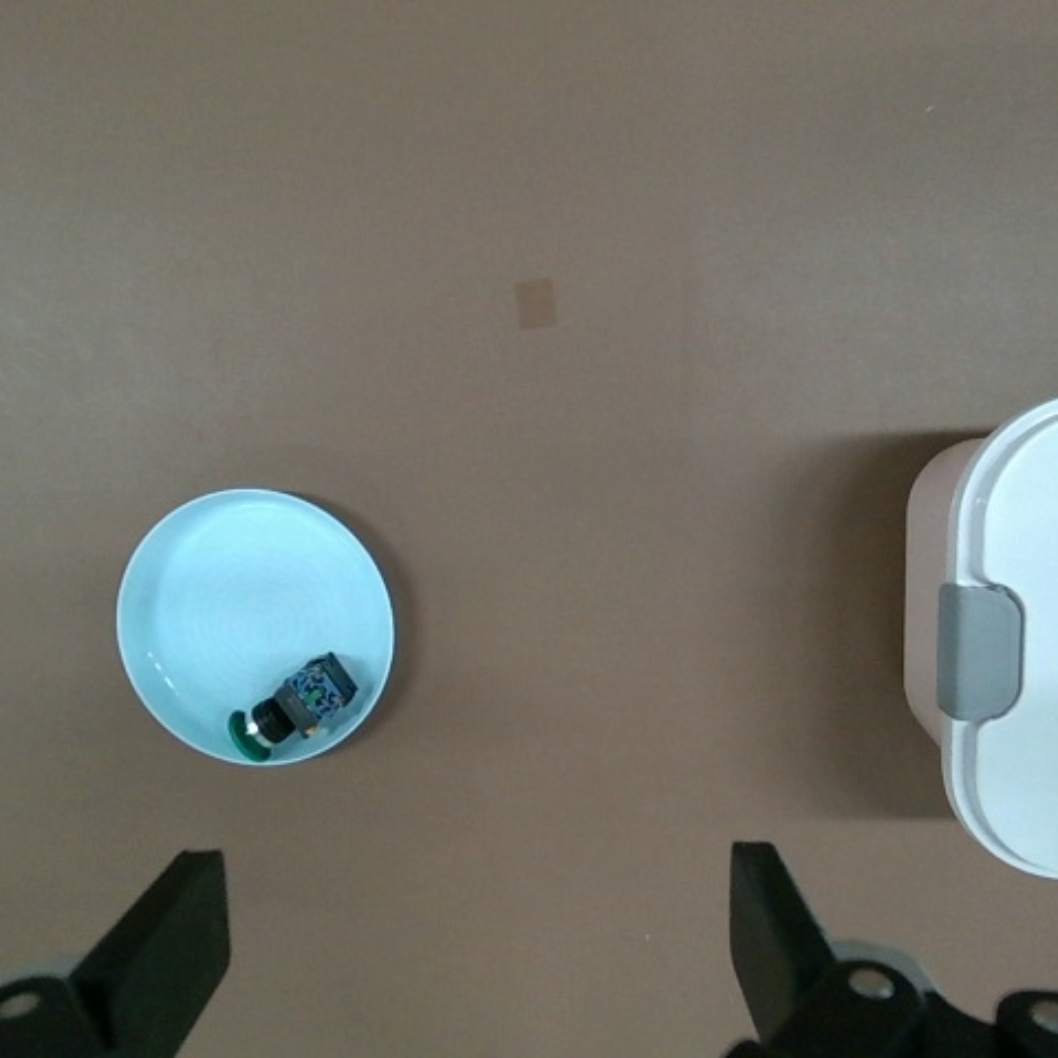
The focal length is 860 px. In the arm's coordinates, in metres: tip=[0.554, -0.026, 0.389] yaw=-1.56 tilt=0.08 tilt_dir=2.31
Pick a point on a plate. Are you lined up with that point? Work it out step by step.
Plate: pixel (250, 583)
Where the gripper would land: (557, 549)
Error right in the picture ≈ -0.205 m
Error up in the picture ≈ -0.021 m
Picture right, in the arm's axes = (cos(yaw), sin(yaw)) = (cos(-1.56), sin(-1.56)) = (0.011, -1.000)
Picture up, in the arm's axes = (-sin(yaw), cos(yaw)) = (1.000, 0.011)
Move = error right × picture right + error up × picture up = -0.205 × (0.011, -1.000) + (-0.021) × (1.000, 0.011) = (-0.023, 0.205) m
New position = tip + move = (0.554, -0.026) + (-0.023, 0.205) = (0.531, 0.179) m
Length of the move = √((-0.023)² + 0.205²) = 0.206 m
Lined up (within 0.02 m)? 0.206 ≥ 0.02, so no
